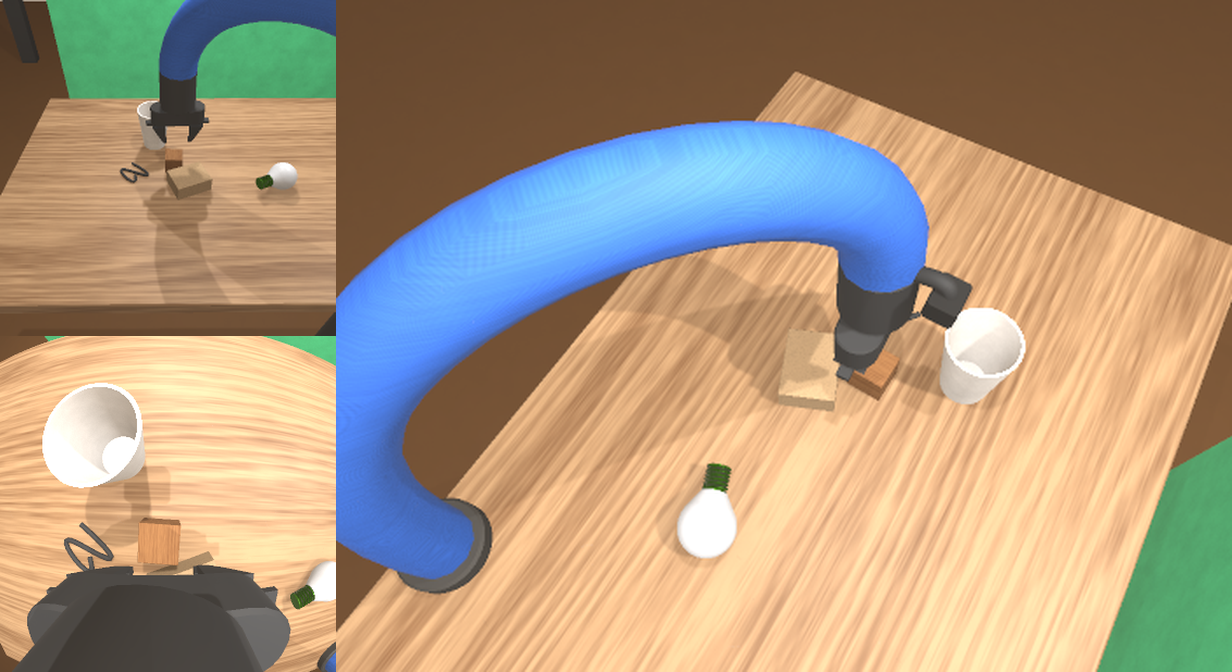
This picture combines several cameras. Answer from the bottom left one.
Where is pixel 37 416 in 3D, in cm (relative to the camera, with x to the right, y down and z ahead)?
(-18.5, -12.5, 21.6)

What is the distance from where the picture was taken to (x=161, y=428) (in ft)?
0.705

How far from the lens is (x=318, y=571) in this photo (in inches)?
7.60

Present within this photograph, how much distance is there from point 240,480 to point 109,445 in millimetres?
158

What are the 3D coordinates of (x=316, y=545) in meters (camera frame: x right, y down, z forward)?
(0.211, 0.057, 0.218)

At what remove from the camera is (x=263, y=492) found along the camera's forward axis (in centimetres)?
21.6

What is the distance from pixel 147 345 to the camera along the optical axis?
208 mm

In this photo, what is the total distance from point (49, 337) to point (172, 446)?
0.577 meters

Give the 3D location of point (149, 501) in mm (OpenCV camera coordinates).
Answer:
(-21, -2, 219)

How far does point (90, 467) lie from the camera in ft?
0.592

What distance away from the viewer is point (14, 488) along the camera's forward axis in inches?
8.76

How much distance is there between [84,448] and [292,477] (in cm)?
24.4

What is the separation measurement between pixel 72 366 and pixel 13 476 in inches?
6.98

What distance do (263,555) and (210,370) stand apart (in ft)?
0.815

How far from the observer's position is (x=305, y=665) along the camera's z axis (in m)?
0.231

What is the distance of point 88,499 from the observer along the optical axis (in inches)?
8.70

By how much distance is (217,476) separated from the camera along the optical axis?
0.710 ft
